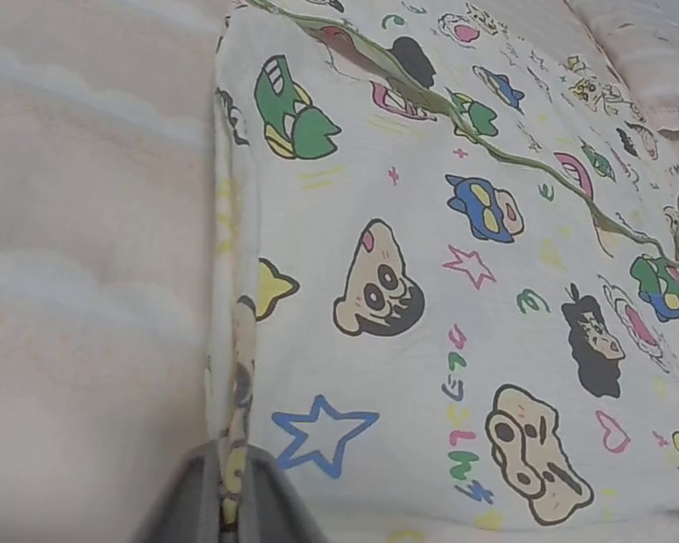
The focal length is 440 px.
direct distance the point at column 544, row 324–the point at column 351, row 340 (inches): 4
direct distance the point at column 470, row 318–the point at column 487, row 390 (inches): 1
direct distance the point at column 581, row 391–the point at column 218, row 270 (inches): 6
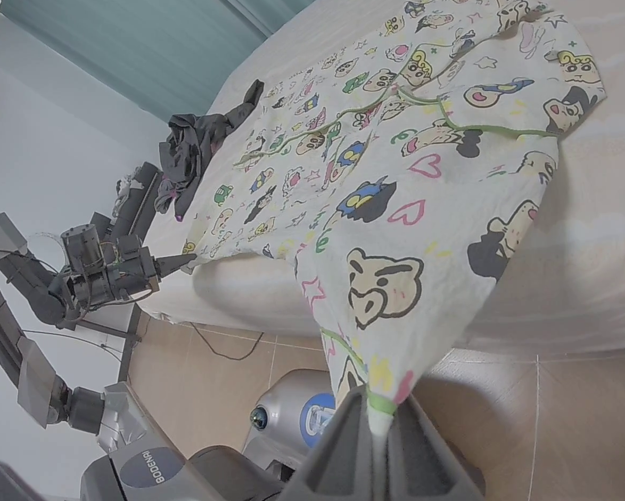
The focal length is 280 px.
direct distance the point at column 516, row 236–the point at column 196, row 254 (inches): 20
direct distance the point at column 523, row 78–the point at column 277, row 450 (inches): 25
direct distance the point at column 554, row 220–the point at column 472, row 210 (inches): 4
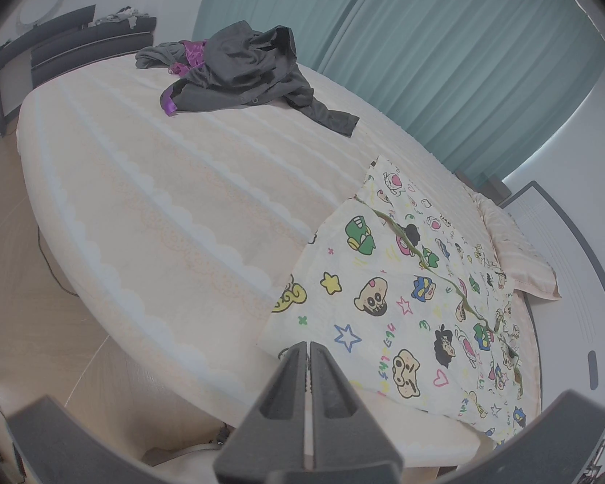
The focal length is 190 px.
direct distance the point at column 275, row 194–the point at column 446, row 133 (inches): 65
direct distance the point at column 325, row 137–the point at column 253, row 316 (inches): 14
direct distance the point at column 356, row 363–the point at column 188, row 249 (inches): 7
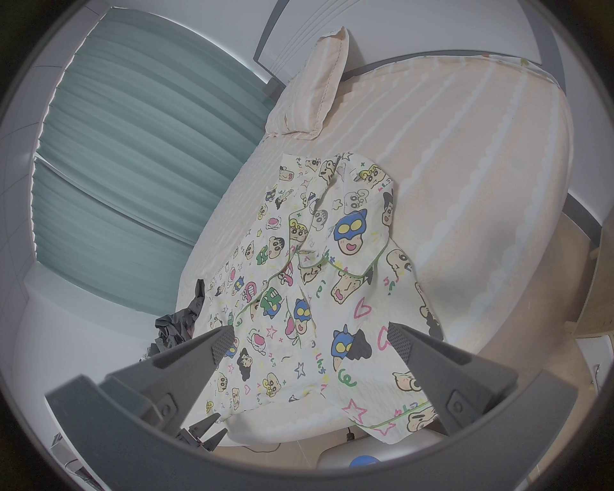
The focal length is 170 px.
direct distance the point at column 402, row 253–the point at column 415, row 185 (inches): 4
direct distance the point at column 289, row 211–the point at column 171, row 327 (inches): 30
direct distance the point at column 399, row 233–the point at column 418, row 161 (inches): 5
